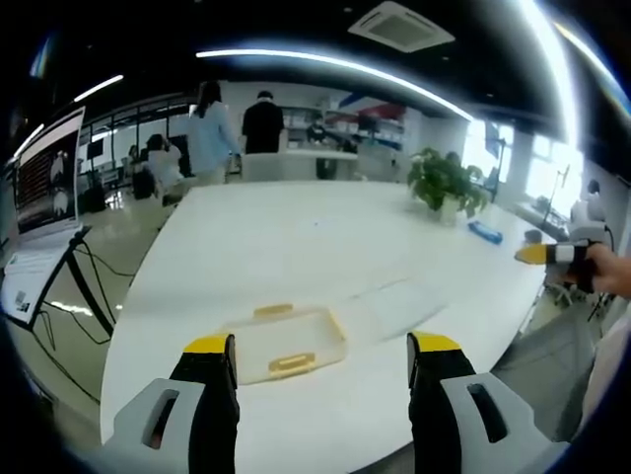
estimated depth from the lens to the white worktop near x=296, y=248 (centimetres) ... 51.1
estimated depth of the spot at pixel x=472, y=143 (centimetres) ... 396.6
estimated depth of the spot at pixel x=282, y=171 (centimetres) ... 113.1
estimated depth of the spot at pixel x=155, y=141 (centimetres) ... 140.0
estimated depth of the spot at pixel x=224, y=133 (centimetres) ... 166.7
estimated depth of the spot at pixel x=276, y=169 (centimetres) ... 111.4
